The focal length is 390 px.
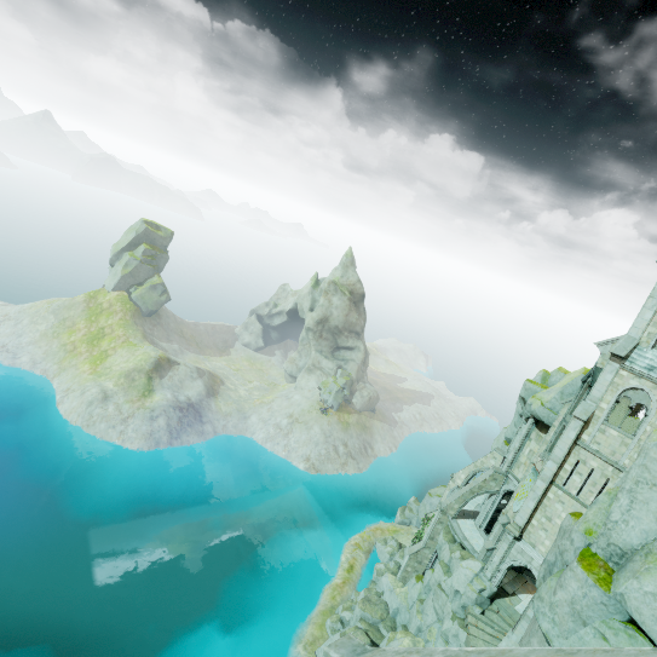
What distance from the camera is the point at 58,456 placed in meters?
53.3

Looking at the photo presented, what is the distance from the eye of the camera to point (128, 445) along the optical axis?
5499 centimetres

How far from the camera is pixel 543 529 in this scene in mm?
26824

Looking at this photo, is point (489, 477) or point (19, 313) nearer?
point (489, 477)

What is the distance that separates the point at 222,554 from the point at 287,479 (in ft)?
47.5

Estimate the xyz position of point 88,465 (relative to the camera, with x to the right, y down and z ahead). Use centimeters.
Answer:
(-3187, 1845, 5270)

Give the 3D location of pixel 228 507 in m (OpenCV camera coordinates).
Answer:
(-14.20, 25.73, 55.14)

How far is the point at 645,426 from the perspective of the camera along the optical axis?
75.3 ft

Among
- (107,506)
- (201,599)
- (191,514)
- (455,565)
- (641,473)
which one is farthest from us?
(191,514)

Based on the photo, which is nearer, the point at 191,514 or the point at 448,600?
the point at 448,600

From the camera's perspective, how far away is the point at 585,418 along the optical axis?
81.9 feet

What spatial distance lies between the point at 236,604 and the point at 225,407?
32055mm

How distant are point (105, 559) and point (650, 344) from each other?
5797 centimetres

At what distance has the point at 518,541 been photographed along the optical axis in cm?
2785

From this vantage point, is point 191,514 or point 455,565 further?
point 191,514

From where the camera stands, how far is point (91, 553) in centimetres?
4586

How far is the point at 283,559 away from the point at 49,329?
5634 centimetres

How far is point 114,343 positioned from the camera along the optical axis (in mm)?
68335

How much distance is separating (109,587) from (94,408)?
23795 millimetres

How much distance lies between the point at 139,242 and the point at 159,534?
53112mm

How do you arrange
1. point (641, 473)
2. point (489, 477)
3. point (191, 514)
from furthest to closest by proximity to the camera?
point (191, 514)
point (489, 477)
point (641, 473)

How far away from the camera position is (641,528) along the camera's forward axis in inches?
342

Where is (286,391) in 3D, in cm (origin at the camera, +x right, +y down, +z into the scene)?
(-810, 1255, 7588)
